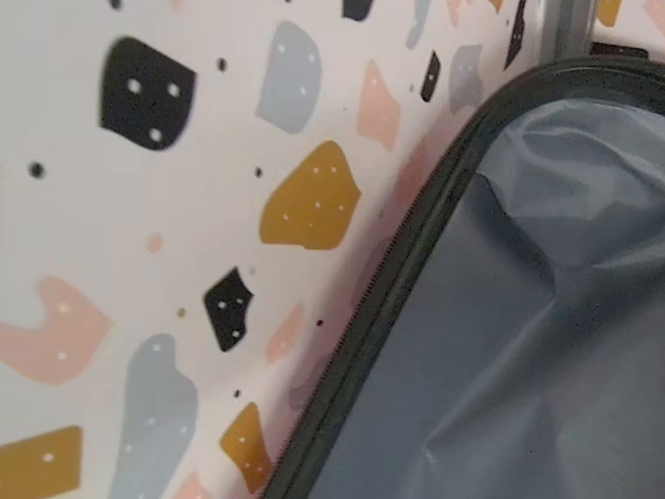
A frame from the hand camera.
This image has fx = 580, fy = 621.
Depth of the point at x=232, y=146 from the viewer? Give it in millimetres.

191 mm from the camera.

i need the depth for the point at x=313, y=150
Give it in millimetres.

226 mm.

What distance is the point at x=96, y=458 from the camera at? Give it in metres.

Its depth is about 0.175 m.

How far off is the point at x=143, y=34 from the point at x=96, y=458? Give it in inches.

Just about 4.2 in.

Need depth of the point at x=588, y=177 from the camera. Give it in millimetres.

About 305 mm from the camera.

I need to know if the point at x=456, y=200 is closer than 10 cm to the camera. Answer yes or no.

no

